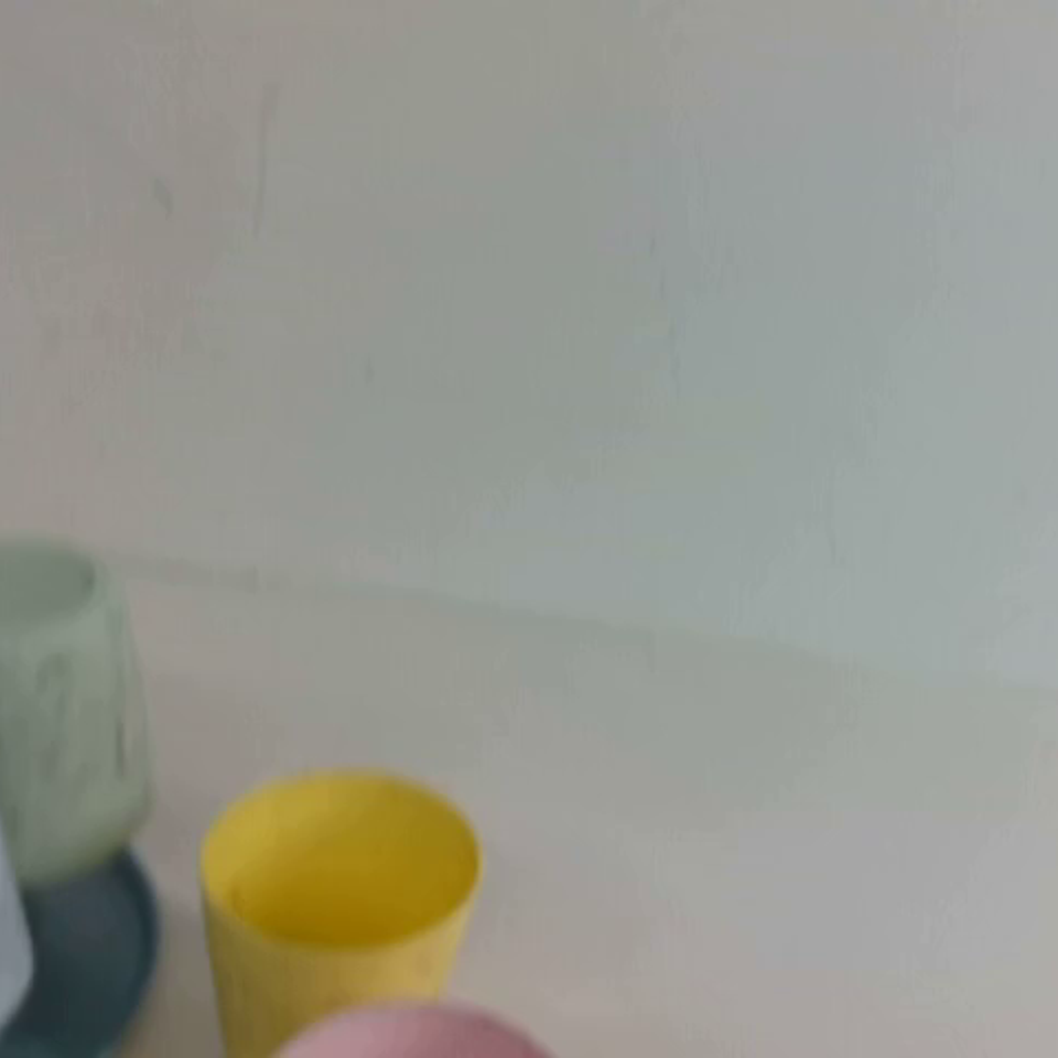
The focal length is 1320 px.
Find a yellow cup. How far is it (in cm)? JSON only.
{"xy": [340, 876], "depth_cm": 39.9}
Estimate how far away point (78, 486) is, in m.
0.603
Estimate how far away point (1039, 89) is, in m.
0.515
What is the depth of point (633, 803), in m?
0.529
